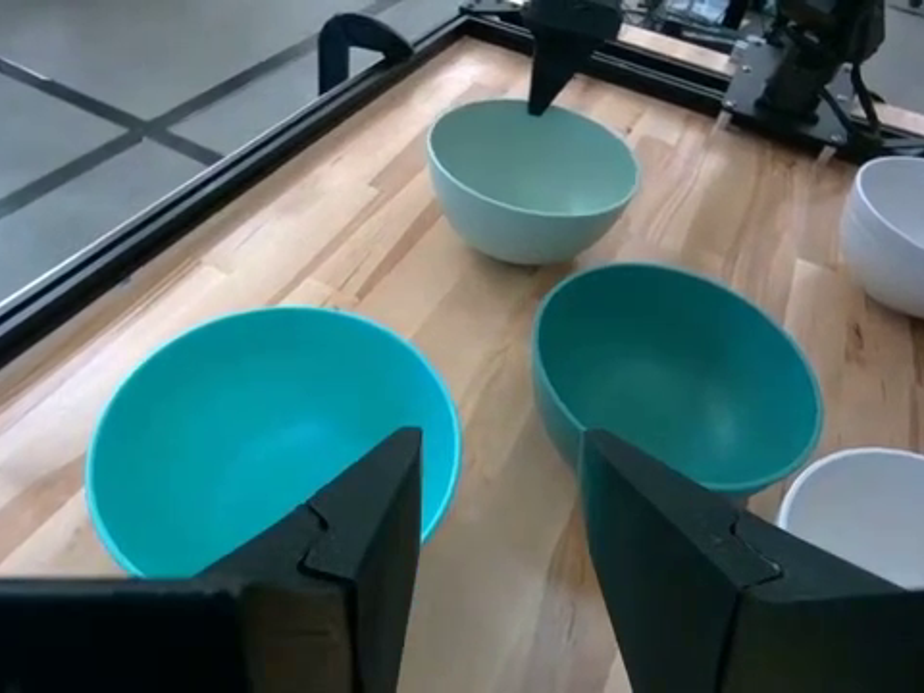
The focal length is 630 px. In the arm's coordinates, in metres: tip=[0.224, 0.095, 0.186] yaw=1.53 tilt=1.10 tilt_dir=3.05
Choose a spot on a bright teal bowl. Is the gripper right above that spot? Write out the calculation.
Bright teal bowl: at (268, 434)
Going straight down, the gripper lands: below the picture
Offset right in the picture ≈ -0.088 m
Offset up in the picture ≈ 0.125 m
Picture right, in the arm's axes = (cos(yaw), sin(yaw)) = (cos(1.53), sin(1.53)) = (0.041, 0.999)
Picture up, in the arm's axes = (-sin(yaw), cos(yaw)) = (-0.999, 0.041)
Move = offset right × picture right + offset up × picture up = -0.088 × (0.041, 0.999) + 0.125 × (-0.999, 0.041) = (-0.128, -0.083) m
Target = tip + move = (0.224, 0.095) + (-0.128, -0.083) = (0.096, 0.012) m
Length of the move = √((-0.128)² + (-0.083)²) = 0.153 m
Lined up (within 0.02 m)? 0.153 ≥ 0.02, so no
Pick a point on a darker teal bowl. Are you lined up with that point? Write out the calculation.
Darker teal bowl: at (670, 376)
Going straight down, the gripper lands: below the picture
Offset right in the picture ≈ 0.139 m
Offset up in the picture ≈ 0.187 m
Picture right, in the arm's axes = (cos(yaw), sin(yaw)) = (cos(1.53), sin(1.53)) = (0.041, 0.999)
Picture up, in the arm's axes = (-sin(yaw), cos(yaw)) = (-0.999, 0.041)
Move = offset right × picture right + offset up × picture up = 0.139 × (0.041, 0.999) + 0.187 × (-0.999, 0.041) = (-0.181, 0.147) m
Target = tip + move = (0.224, 0.095) + (-0.181, 0.147) = (0.043, 0.242) m
Length of the move = √((-0.181)² + 0.147²) = 0.233 m
Lined up (within 0.02 m)? 0.233 ≥ 0.02, so no
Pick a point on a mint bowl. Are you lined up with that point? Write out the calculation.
Mint bowl: at (532, 178)
Going straight down, the gripper lands: below the picture
Offset right in the picture ≈ 0.068 m
Offset up in the picture ≈ 0.380 m
Picture right, in the arm's axes = (cos(yaw), sin(yaw)) = (cos(1.53), sin(1.53)) = (0.041, 0.999)
Picture up, in the arm's axes = (-sin(yaw), cos(yaw)) = (-0.999, 0.041)
Move = offset right × picture right + offset up × picture up = 0.068 × (0.041, 0.999) + 0.380 × (-0.999, 0.041) = (-0.377, 0.084) m
Target = tip + move = (0.224, 0.095) + (-0.377, 0.084) = (-0.153, 0.179) m
Length of the move = √((-0.377)² + 0.084²) = 0.386 m
Lined up (within 0.02 m)? 0.386 ≥ 0.02, so no
